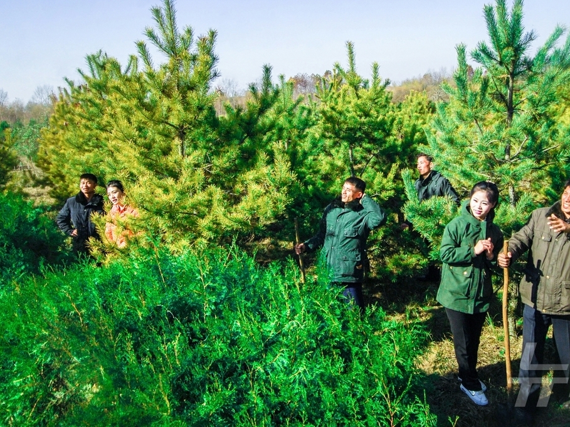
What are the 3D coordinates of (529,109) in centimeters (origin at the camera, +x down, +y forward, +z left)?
(-93, 378, -219)

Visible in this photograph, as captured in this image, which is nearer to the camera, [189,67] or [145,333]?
[145,333]

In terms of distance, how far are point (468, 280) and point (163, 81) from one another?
10.1ft

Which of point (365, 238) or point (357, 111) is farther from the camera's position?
point (357, 111)

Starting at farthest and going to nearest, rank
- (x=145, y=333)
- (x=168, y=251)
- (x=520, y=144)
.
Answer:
1. (x=520, y=144)
2. (x=168, y=251)
3. (x=145, y=333)

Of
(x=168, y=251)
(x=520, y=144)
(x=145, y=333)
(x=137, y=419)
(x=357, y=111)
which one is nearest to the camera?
(x=137, y=419)

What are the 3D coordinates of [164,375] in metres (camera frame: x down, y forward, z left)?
(0.65, 1.82, 0.48)

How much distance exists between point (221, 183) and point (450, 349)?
2.73m

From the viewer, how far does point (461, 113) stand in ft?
13.1

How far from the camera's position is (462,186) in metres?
4.61

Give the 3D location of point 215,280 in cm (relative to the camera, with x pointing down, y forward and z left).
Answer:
(36, 240, 37)

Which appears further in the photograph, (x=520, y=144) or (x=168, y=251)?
(x=520, y=144)

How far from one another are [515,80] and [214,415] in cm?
384

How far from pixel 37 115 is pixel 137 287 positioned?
5567 cm

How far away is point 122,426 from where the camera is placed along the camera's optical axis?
1.71 metres

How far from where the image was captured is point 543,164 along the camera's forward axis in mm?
3761

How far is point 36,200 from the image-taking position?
597 inches

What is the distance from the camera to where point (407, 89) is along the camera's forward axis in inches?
1928

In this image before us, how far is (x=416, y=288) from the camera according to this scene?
18.9ft

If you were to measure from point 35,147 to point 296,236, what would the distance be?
24687mm

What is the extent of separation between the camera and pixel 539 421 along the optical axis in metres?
3.03

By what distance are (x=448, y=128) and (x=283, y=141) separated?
1.73 m

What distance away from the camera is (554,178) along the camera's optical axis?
3799 millimetres
